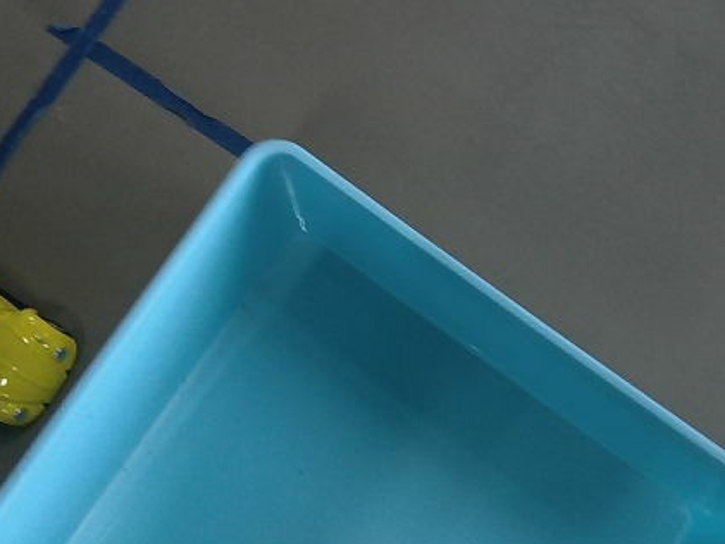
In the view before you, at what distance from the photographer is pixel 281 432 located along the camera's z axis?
1.177ft

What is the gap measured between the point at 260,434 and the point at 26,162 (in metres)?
0.169

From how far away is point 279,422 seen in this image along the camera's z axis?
359 mm

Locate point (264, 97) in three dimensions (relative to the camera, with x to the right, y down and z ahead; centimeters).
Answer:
(-4.7, -8.3, 38.3)

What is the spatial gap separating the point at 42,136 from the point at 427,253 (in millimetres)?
205

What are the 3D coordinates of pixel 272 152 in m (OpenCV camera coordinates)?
(-0.032, -0.043, 0.287)

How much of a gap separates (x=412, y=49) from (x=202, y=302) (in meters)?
0.162

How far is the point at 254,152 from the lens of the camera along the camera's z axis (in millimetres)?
284

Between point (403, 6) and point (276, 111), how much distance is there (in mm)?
80

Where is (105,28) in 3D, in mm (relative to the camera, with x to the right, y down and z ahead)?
(-123, -117, 386)

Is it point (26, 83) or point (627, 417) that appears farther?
point (26, 83)

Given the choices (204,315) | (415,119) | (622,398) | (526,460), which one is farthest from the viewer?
(415,119)

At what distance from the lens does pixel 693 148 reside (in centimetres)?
38.4

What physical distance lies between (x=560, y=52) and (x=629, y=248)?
0.099 m

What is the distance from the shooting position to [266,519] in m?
0.353

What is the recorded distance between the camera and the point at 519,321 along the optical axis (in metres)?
0.280

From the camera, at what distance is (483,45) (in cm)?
38.9

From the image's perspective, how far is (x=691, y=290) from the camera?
14.76 inches

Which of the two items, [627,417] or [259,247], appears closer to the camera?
[627,417]

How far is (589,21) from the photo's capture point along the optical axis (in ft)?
1.284

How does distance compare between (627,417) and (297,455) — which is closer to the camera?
(627,417)

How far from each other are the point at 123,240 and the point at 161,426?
8.8 centimetres

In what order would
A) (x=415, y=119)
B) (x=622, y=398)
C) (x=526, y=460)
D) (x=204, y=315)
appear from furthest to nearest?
(x=415, y=119) > (x=526, y=460) > (x=204, y=315) > (x=622, y=398)
